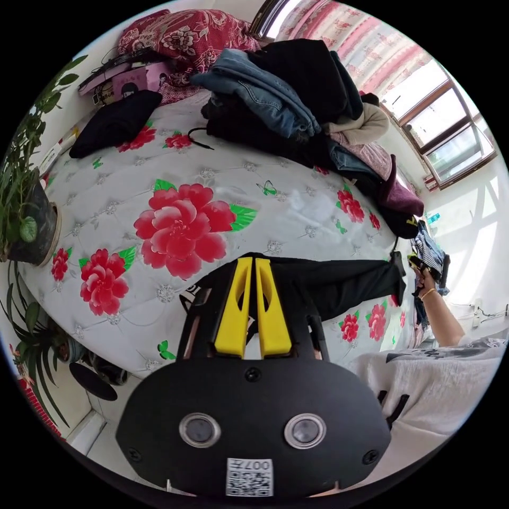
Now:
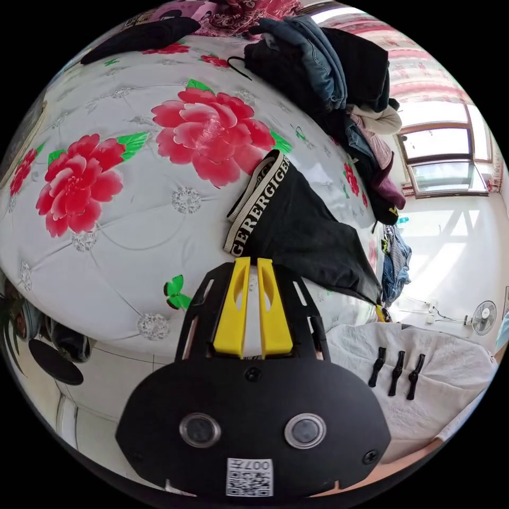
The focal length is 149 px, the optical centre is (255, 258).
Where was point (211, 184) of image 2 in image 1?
[180, 278]
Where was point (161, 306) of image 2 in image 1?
[157, 356]
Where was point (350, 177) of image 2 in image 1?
[349, 204]
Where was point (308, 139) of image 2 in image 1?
[281, 189]
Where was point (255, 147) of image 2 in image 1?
[214, 233]
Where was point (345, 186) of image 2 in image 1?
[339, 220]
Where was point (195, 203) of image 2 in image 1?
[171, 294]
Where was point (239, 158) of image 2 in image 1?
[200, 249]
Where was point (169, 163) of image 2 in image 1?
[151, 269]
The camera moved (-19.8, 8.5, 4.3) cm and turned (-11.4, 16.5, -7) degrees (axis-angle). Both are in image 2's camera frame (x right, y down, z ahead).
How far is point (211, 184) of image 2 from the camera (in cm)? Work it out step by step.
Same point in image 1: (180, 278)
Lens distortion: too large to triangulate
Estimated depth ≈ 22.6 cm
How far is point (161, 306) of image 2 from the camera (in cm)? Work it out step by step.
Same point in image 1: (157, 356)
Lens distortion: too large to triangulate
Estimated depth ≈ 17.6 cm
